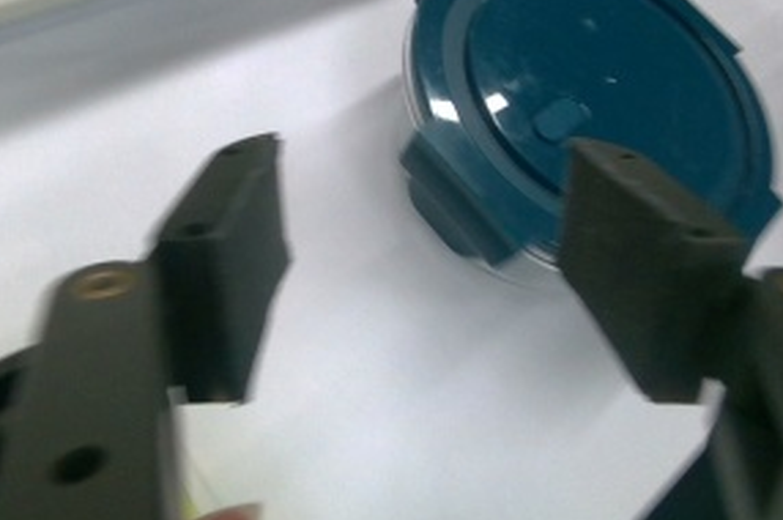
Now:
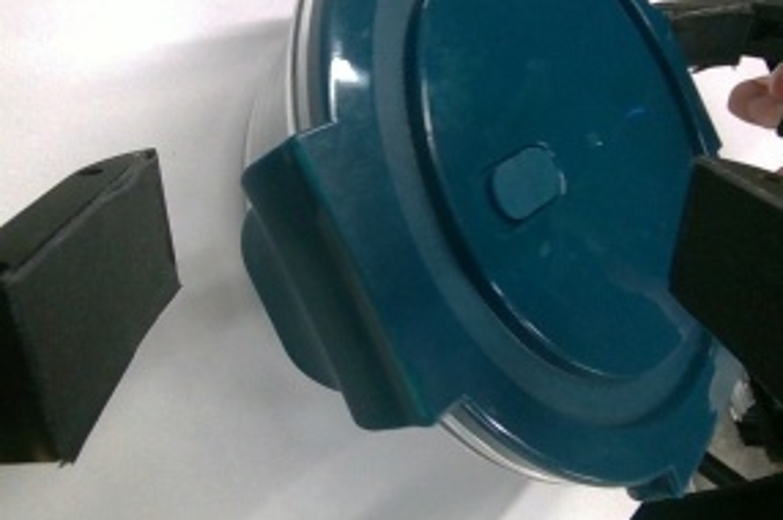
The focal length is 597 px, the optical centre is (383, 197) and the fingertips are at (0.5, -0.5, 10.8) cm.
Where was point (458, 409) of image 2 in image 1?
[542, 243]
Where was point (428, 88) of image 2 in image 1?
[483, 86]
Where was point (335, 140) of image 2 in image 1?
[438, 129]
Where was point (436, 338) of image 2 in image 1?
[520, 211]
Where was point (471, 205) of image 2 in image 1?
[525, 141]
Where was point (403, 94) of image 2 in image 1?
[469, 94]
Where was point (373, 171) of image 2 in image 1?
[463, 139]
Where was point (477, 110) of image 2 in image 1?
[517, 88]
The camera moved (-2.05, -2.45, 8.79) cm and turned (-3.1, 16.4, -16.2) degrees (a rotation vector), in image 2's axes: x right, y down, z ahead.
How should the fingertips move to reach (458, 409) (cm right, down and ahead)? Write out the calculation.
In image 1: (542, 243)
Lens distortion: small
With the camera's turn undone = (542, 243) rotated by (3.1, -16.4, 16.2) degrees = (356, 227)
Parallax in y = 227 − 409 = -182 px
Pixels from centre = 227 − 197 = 30 px
Depth = (focal length × move down − pixels from centre × move ahead) ÷ parallax = (597 × (-2.45) − 30 × 8.79) ÷ (-182) = (-1462.65 − 263.7) ÷ (-182) = -1726.35 ÷ (-182) = 9.5 cm
Right of the camera = (x − centre x) × depth ÷ focal length = (458 − 383) × 9.5 ÷ 597 = 1.2 cm
Down from the camera = (y − centre y) × depth ÷ focal length = (409 − 197) × 9.5 ÷ 597 = 3.4 cm
Offset = (right, down, depth) − fingertips = (1.2, 3.4, 9.5) − (0.5, -0.5, 10.8) = (0.7, 3.9, -1.3) cm
Would closing now pinch that exact spot? no
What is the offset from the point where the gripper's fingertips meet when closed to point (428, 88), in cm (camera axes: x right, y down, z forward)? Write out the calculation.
In image 1: (483, 86)
Lens distortion: small
With the camera's turn undone = (483, 86) rotated by (3.1, -16.4, 16.2) degrees = (345, 63)
Parallax in x = 345 − 428 = -83 px
Pixels from centre = 345 − 383 = -38 px
Depth = (focal length × move right − pixels from centre × move ahead) ÷ parallax = (597 × (-2.05) − (-38) × 8.79) ÷ (-83) = (-1223.85 − (-334.02)) ÷ (-83) = -889.83 ÷ (-83) = 10.7 cm
Right of the camera = (x − centre x) × depth ÷ focal length = (428 − 383) × 10.7 ÷ 597 = 0.8 cm
Down from the camera = (y − centre y) × depth ÷ focal length = (88 − 197) × 10.7 ÷ 597 = -2.0 cm
Offset = (right, down, depth) − fingertips = (0.8, -2.0, 10.7) − (0.5, -0.5, 10.8) = (0.3, -1.5, -0.1) cm
Would closing now pinch that exact spot? maybe
